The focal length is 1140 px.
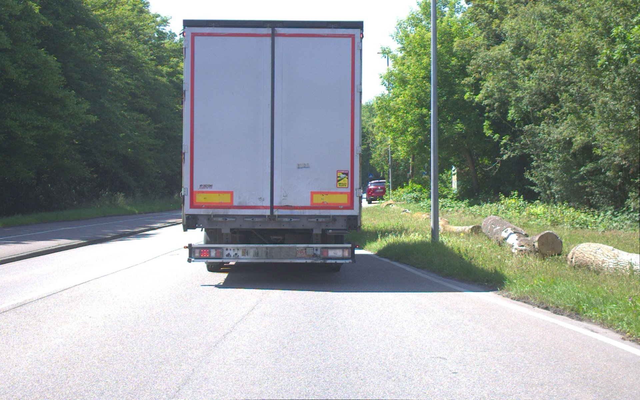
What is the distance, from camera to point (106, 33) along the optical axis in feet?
188

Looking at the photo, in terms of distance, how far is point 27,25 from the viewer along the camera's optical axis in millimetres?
42501

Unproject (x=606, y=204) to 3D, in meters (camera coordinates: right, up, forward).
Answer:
(10.00, -0.30, 39.59)

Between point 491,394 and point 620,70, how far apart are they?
22472 millimetres

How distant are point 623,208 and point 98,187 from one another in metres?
36.7

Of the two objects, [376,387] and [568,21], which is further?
[568,21]

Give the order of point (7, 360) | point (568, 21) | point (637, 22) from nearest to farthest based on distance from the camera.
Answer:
point (7, 360)
point (637, 22)
point (568, 21)

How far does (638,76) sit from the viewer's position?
2698 centimetres

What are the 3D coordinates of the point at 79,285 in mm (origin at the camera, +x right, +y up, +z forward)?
(-3449, -1285, 16501)

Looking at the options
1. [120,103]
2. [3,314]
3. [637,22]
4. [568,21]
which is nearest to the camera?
[3,314]

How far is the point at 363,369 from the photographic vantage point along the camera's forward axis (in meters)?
9.25

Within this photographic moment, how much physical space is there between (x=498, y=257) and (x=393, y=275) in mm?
2164

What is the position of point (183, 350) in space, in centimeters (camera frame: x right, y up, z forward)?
(-121, -138, 1025)

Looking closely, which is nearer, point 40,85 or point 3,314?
point 3,314

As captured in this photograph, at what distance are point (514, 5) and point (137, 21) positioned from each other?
92.9 feet

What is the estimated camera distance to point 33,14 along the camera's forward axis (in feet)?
145

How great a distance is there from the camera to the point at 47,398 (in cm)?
812

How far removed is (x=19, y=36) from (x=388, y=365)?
36622mm

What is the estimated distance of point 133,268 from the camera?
1959 centimetres

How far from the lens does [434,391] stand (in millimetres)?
8275

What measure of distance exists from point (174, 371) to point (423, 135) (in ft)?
143

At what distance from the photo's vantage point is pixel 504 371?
29.8 ft

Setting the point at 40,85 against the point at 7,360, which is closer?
the point at 7,360
